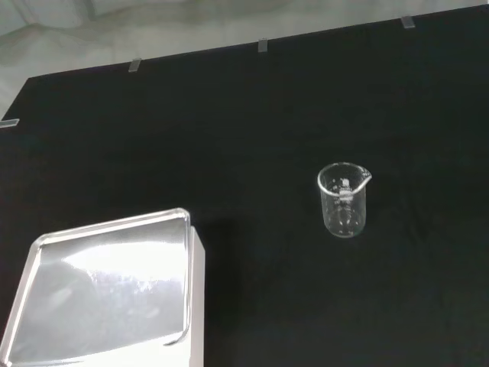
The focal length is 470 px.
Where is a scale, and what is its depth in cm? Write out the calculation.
Location: (107, 295)
Endpoints: (17, 287), (192, 287)
Size in pixels = 192 - 17 = 175 px
Real size ≈ 19.1 cm
Distance = focal length · real size / size in pixels = 470 · 19.1 / 175 = 51.3 cm
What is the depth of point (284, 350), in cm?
47.7
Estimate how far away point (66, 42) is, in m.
1.24
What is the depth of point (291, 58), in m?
0.85
